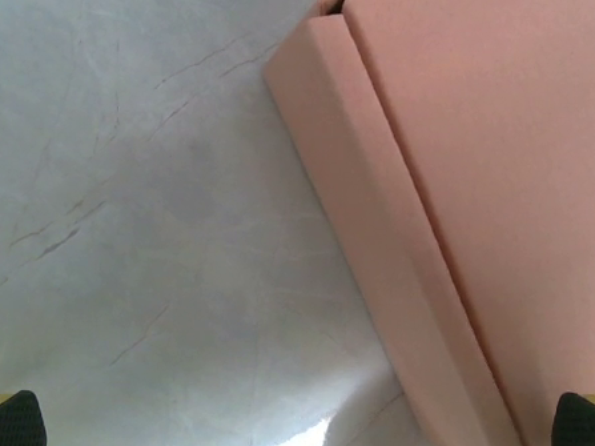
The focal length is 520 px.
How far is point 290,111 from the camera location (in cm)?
11.2

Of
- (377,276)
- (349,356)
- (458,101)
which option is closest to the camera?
(458,101)

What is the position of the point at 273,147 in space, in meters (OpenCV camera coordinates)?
(-0.005, -0.017, 0.119)

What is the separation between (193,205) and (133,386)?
0.137 ft

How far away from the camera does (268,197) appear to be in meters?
0.120

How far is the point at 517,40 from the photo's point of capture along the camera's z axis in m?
0.088

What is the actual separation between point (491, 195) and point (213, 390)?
0.074 m

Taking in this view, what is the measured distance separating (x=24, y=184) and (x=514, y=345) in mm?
99

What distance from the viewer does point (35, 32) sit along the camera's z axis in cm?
10.4

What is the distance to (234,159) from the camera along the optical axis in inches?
4.61

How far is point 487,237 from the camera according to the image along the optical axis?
8.8 centimetres

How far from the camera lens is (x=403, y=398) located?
0.132 m

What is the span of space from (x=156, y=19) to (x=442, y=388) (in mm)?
96

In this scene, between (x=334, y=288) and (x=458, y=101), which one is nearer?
(x=458, y=101)

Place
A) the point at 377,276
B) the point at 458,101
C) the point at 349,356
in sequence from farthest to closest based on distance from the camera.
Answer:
the point at 349,356 → the point at 377,276 → the point at 458,101

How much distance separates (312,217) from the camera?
12.3 cm

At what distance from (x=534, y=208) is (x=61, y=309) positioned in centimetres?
9.5

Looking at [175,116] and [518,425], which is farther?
[175,116]

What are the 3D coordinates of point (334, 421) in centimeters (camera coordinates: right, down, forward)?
(0.9, 4.9, 12.8)

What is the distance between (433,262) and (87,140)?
0.074m

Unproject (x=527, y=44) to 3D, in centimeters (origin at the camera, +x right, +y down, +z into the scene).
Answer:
(3.9, -3.0, 8.8)

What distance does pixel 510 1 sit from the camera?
0.088 meters

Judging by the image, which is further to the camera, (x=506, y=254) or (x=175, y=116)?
(x=175, y=116)
